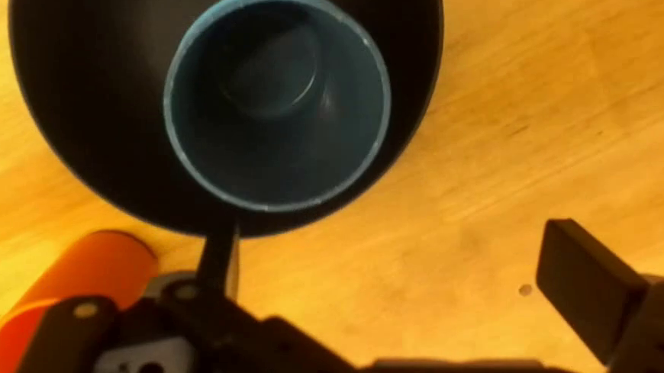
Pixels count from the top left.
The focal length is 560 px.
[request] how far apart the dark teal-green cup located at (281, 150) and the point at (424, 338)
Round it. Don't use digits.
[reply] Nineteen centimetres.
[request] how far apart the orange cup located at (97, 269) and the black bowl located at (97, 59)
Round it. Don't use digits.
[reply] Ten centimetres.
[request] how far apart the point at (119, 47) and the point at (190, 11)
Round it. Don't use digits.
[reply] Four centimetres.
[request] how far apart the point at (480, 252) and the point at (92, 315)
Round it. Don't use digits.
[reply] Twenty-nine centimetres.
[request] how far apart the point at (63, 296) and the point at (56, 56)
Round it. Don't use digits.
[reply] Ten centimetres.
[request] Which is further into the scene, the point at (119, 47) or the point at (480, 252)?
[reply] The point at (480, 252).
[request] Of the two, the dark teal-green cup located at (281, 150) and the point at (424, 338), which one is farther back?
[reply] The point at (424, 338).
[request] Give me the range from the camera to the orange cup located at (97, 269). Round it. Don't use digits.
[reply] Twenty-seven centimetres.
